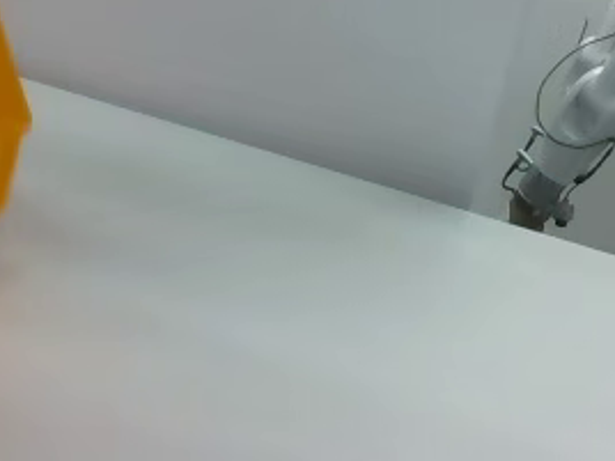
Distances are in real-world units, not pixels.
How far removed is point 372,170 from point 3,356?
389 mm

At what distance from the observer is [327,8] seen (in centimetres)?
80.8

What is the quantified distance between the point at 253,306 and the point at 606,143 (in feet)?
5.132

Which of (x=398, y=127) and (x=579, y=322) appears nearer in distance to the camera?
(x=579, y=322)

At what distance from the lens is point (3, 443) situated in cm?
42.8

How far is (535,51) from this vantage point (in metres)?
2.701

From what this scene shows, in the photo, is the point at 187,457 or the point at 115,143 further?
the point at 115,143

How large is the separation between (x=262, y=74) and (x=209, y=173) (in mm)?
106

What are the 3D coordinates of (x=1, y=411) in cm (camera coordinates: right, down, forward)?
(-9.7, 5.8, 44.5)

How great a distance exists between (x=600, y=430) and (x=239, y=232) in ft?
0.642

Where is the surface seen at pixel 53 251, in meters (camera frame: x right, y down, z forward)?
(-0.106, 0.009, 0.581)

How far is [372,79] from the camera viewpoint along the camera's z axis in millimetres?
817

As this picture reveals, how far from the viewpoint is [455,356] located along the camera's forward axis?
58.5 cm

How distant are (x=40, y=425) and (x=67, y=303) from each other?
98 millimetres

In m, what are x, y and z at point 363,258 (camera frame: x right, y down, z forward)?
(0.027, 0.013, 0.675)

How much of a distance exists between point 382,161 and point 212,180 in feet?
0.455

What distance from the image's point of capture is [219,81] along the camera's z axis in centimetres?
82.9

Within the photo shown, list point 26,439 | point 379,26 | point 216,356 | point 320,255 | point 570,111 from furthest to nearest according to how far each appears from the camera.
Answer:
point 570,111
point 379,26
point 320,255
point 216,356
point 26,439

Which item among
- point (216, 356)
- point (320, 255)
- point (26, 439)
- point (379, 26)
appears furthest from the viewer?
point (379, 26)

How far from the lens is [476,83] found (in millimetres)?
811

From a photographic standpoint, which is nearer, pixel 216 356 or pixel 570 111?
pixel 216 356

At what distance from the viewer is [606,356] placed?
632mm

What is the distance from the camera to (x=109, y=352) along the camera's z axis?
0.505 metres
